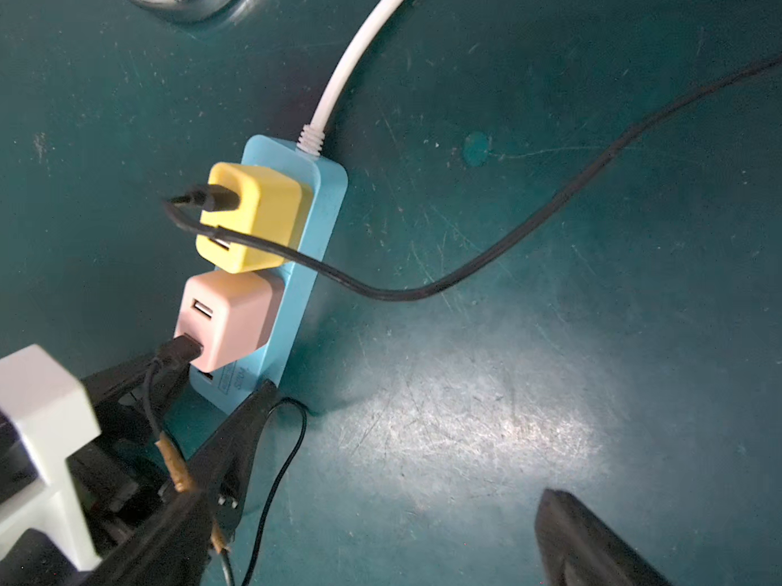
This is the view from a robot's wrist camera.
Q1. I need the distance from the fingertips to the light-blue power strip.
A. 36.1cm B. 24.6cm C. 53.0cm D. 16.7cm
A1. D. 16.7cm

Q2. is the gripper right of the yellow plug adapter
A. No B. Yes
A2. B. Yes

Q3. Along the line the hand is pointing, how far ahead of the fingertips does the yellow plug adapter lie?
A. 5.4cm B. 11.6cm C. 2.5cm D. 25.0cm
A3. B. 11.6cm

